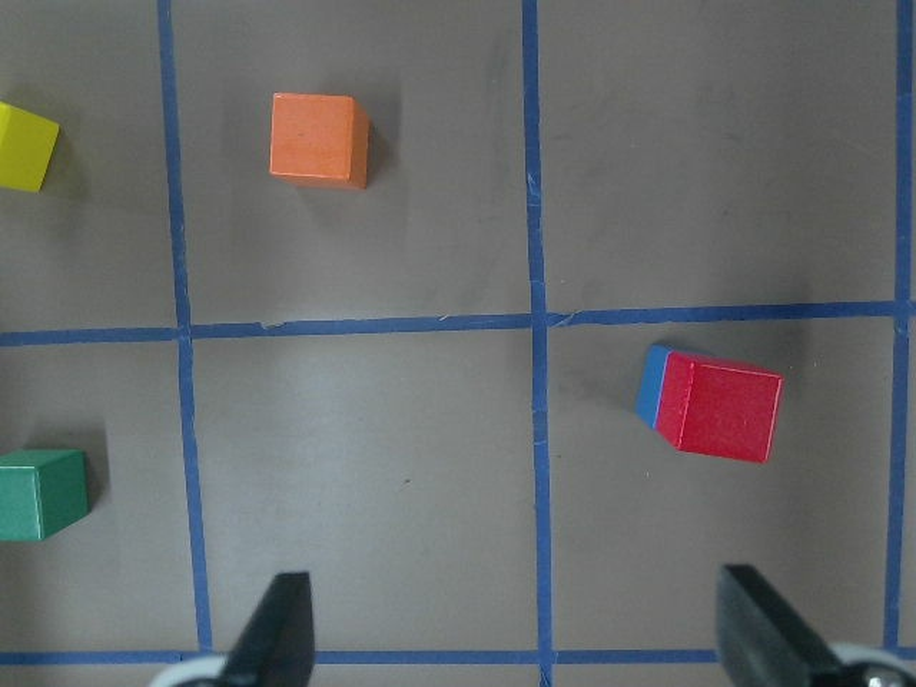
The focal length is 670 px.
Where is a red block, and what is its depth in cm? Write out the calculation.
Location: (720, 404)
Endpoints: (662, 397), (774, 417)
Apparent size = √((774 − 662)² + (417 − 397)²) = 114 px
Real size ≈ 6.0 cm
Distance from the camera = focal length × real size ÷ apparent size = 670 × 6.0 ÷ 114 = 35.3 cm
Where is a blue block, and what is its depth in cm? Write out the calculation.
Location: (656, 361)
Endpoints: (644, 420), (660, 346)
Apparent size = √((660 − 644)² + (420 − 346)²) = 76 px
Real size ≈ 4.9 cm
Distance from the camera = focal length × real size ÷ apparent size = 670 × 4.9 ÷ 76 = 43.2 cm
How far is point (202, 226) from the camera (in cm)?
45.5
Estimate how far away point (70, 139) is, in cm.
45.4
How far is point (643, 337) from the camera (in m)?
0.45
